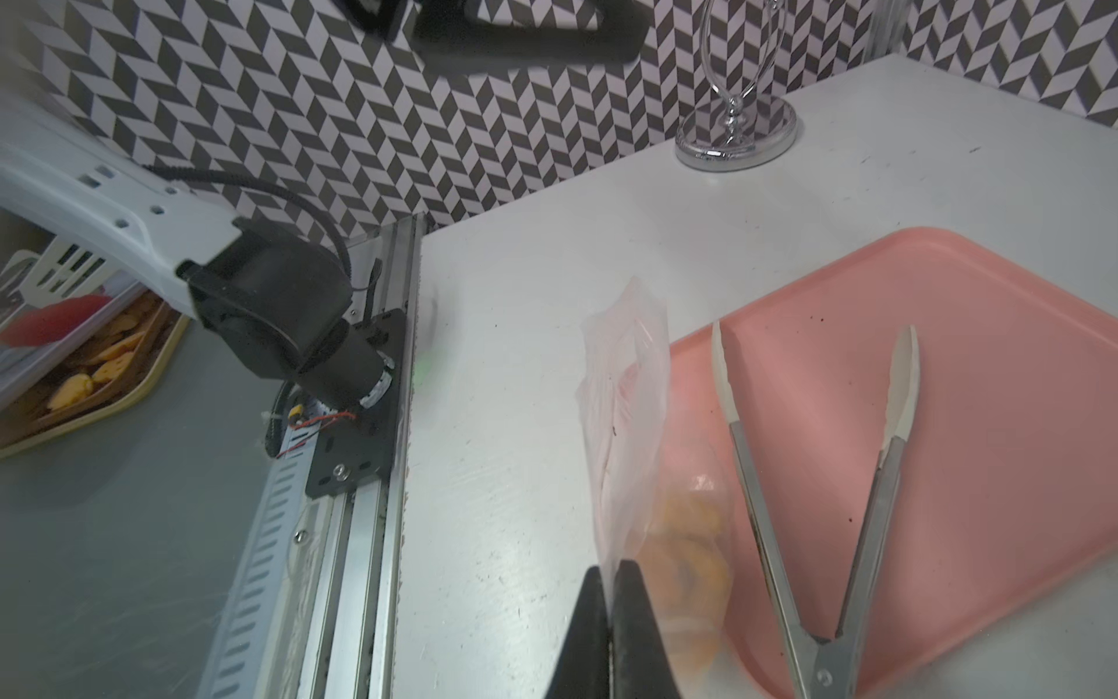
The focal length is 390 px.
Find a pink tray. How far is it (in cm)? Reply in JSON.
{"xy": [1007, 513], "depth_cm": 20.8}
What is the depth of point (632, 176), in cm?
52.1
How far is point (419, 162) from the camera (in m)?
0.522
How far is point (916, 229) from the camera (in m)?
0.336
